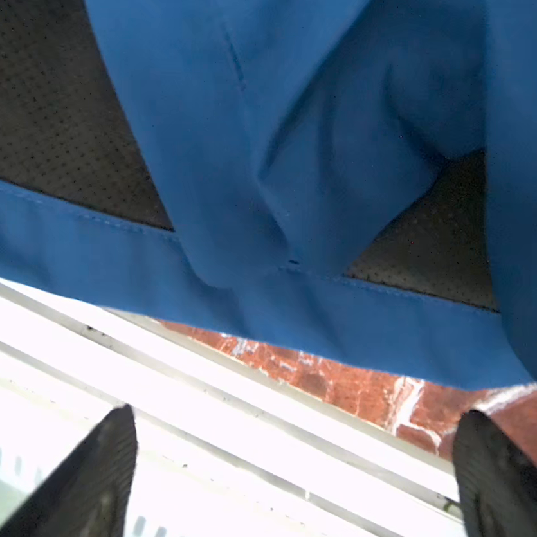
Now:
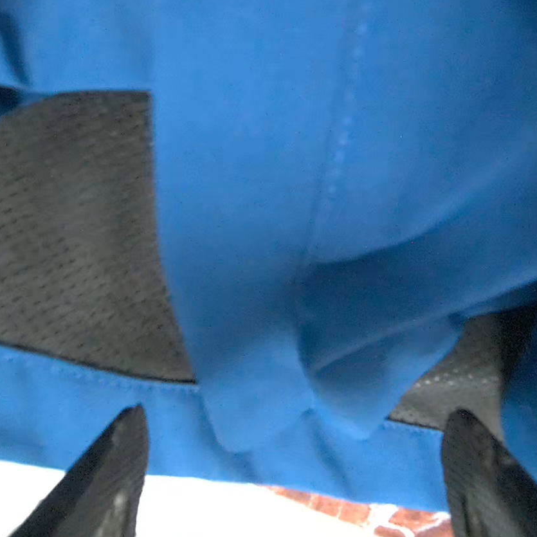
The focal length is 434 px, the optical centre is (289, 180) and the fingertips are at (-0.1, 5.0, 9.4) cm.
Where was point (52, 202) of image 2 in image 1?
[52, 67]
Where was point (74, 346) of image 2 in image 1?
[74, 189]
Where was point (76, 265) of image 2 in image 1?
[73, 120]
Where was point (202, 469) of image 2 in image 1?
[193, 314]
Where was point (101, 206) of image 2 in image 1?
[90, 72]
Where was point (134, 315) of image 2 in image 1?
[124, 166]
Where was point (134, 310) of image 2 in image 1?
[124, 161]
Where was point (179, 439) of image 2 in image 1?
[169, 282]
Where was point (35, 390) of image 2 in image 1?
[43, 224]
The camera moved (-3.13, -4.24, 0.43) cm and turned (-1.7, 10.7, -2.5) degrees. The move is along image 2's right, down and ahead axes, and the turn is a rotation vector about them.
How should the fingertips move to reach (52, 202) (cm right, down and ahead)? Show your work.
In image 1: (52, 67)
Lens distortion: small
Without the rotation = (52, 67) rotated by (1.7, -10.7, 2.5) degrees = (-63, 23)
Disparity in y = 23 − 202 = -179 px
Pixels from centre = 23 − 180 = -157 px
Depth = (focal length × move down − pixels from centre × move ahead) ÷ disparity = (434 × (-4.24) − (-157) × 0.43) ÷ (-179) = (-1840.16 − (-67.51)) ÷ (-179) = -1772.65 ÷ (-179) = 9.9 cm
Right of the camera = (x − centre x) × depth ÷ focal length = (52 − 289) × 9.9 ÷ 434 = -5.4 cm
Down from the camera = (y − centre y) × depth ÷ focal length = (202 − 180) × 9.9 ÷ 434 = 0.5 cm
Offset = (right, down, depth) − fingertips = (-5.4, 0.5, 9.9) − (-0.1, 5.0, 9.4) = (-5.3, -4.5, 0.5) cm
Between the fingers? no
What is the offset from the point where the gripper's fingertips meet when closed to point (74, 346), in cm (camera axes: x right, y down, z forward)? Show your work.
In image 1: (74, 189)
Lens distortion: small
Without the rotation = (74, 189) rotated by (1.7, -10.7, 2.5) degrees = (-39, 164)
Disparity in y = 164 − 346 = -182 px
Pixels from centre = 164 − 180 = -16 px
Depth = (focal length × move down − pixels from centre × move ahead) ÷ disparity = (434 × (-4.24) − (-16) × 0.43) ÷ (-182) = (-1840.16 − (-6.88)) ÷ (-182) = -1833.28 ÷ (-182) = 10.1 cm
Right of the camera ≈ -5.0 cm
Down from the camera ≈ 3.6 cm
Offset = (right, down, depth) − fingertips = (-5.0, 3.6, 10.1) − (-0.1, 5.0, 9.4) = (-4.9, -1.4, 0.7) cm
Between the fingers? maybe
